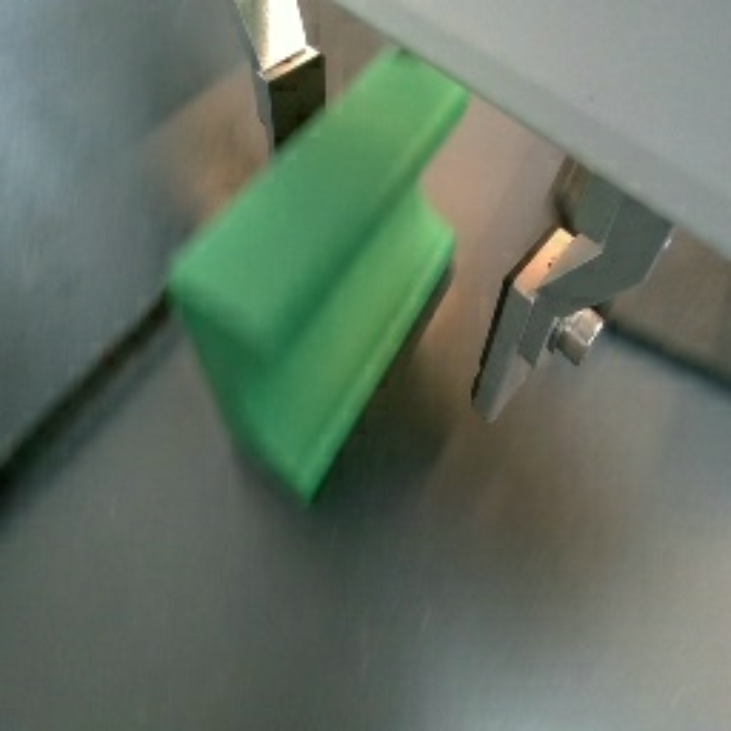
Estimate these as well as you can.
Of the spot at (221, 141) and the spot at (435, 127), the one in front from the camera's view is the spot at (435, 127).
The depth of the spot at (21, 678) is 5 inches.
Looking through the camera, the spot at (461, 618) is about 5 inches away.
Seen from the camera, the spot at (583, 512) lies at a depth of 5 inches.
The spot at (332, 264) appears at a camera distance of 4 inches.
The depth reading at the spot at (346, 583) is 5 inches.
